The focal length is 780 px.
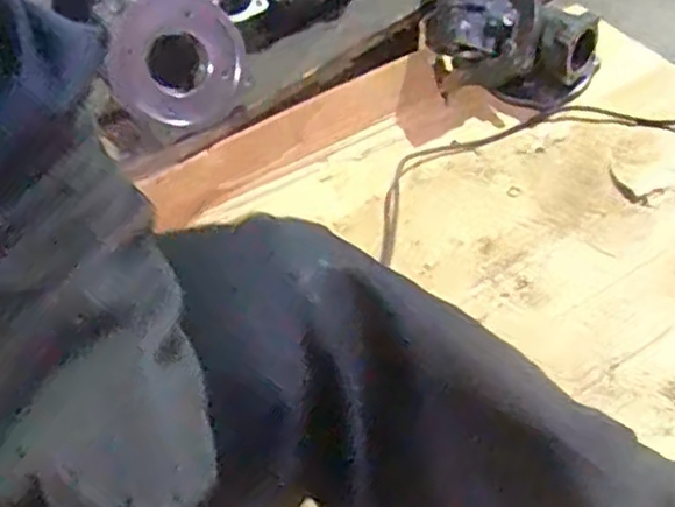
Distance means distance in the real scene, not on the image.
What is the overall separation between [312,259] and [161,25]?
2.215 ft

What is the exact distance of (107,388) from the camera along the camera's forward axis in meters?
0.30

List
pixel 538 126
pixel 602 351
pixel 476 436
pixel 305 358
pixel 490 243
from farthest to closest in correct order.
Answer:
pixel 538 126
pixel 490 243
pixel 602 351
pixel 476 436
pixel 305 358

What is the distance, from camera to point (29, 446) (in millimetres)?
283

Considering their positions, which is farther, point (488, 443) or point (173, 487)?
point (488, 443)

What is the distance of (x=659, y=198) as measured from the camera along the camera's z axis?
34.82 inches

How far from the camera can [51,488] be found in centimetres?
26.9

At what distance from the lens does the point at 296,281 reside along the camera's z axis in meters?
0.36

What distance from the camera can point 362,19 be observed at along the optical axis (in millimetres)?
1108

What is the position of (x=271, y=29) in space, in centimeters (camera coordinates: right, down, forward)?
(-8.7, -30.3, 106.5)

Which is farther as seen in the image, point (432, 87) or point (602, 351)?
point (432, 87)

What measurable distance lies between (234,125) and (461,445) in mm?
629

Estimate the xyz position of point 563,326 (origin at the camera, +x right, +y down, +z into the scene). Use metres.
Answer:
(0.248, 0.080, 0.828)

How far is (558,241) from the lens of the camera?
0.89 metres

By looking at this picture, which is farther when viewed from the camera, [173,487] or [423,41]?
[423,41]

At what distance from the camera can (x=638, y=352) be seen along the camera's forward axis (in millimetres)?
775

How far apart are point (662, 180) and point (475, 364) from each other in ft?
1.94

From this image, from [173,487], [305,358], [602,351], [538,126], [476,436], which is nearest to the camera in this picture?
[173,487]

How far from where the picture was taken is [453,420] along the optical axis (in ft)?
1.37

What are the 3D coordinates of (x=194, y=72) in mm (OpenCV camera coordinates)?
(-170, -218, 959)

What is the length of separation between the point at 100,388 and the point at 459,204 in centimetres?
72.6

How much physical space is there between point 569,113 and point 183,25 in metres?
0.51

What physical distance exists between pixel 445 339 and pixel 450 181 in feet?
2.04
